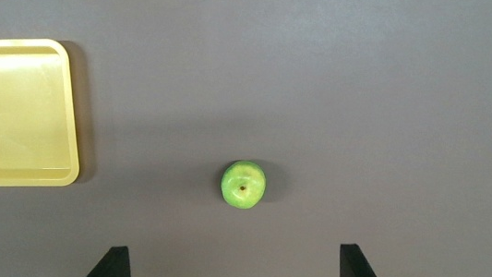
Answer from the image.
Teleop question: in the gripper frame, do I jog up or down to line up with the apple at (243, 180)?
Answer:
down
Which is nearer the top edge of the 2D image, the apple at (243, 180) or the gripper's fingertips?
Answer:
the apple at (243, 180)
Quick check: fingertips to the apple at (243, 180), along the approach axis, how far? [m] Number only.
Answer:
0.428
